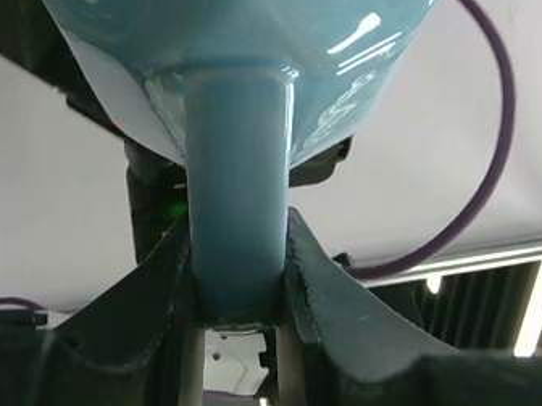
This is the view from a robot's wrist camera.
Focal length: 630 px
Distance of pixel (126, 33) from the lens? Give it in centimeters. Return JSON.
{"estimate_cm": 8.1}
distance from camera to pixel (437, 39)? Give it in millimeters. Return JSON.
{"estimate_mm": 768}
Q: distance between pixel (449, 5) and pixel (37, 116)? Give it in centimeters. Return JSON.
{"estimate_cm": 50.5}
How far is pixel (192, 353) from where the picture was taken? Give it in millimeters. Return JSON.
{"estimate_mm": 108}
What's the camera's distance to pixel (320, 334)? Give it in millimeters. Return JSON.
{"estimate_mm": 78}
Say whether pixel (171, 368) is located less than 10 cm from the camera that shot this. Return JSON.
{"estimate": true}
